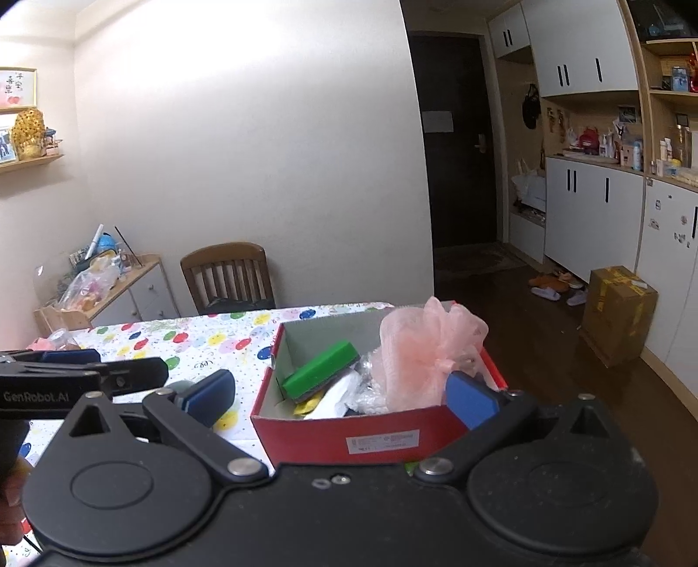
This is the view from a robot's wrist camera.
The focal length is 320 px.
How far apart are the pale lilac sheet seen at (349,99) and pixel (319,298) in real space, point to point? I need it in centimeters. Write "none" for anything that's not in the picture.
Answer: none
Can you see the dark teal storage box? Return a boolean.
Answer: False
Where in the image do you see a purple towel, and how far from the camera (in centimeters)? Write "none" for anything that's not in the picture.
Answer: none
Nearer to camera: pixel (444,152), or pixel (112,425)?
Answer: Pixel (112,425)
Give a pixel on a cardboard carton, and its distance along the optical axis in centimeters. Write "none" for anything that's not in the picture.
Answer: (619,314), 114 centimeters
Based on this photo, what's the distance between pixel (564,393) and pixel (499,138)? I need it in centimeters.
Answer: 230 centimeters
